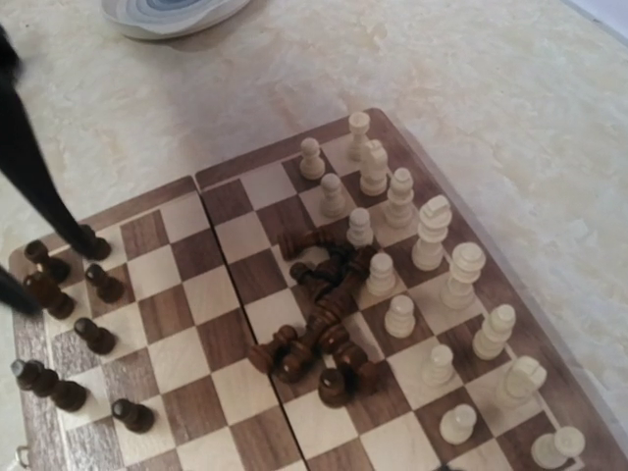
What's the distance to the point at 505,392 from the camera position? Answer in a sentence.
The depth of the point at 505,392 is 22.7 cm.

Please tell me the depth of the point at 517,228 as seen from the camera. Answer in a sentence.
Relative to the camera, the point at 517,228 sits at a depth of 32.0 cm.

How far away from the viewer does the point at 270,225 sit? Answer in a sentence.
From where the picture was taken, the point at 270,225 is about 31.1 cm away.

